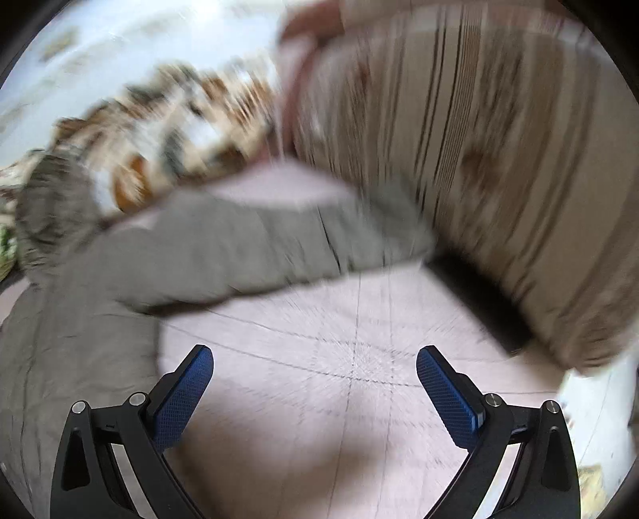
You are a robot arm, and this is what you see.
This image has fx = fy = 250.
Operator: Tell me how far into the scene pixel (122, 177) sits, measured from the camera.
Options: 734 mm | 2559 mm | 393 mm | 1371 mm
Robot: 393 mm
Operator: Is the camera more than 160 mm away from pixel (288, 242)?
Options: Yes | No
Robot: Yes
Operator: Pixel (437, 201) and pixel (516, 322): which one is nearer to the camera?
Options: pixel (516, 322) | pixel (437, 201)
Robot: pixel (516, 322)
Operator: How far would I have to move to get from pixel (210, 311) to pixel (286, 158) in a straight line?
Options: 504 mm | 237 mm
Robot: 504 mm
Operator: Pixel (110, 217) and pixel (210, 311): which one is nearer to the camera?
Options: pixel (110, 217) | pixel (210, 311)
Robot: pixel (210, 311)
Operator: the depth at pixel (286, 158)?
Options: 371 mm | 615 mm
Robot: 615 mm
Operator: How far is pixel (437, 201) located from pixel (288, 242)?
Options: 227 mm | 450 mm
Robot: 227 mm
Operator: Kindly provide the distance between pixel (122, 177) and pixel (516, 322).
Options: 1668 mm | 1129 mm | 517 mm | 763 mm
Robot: 763 mm
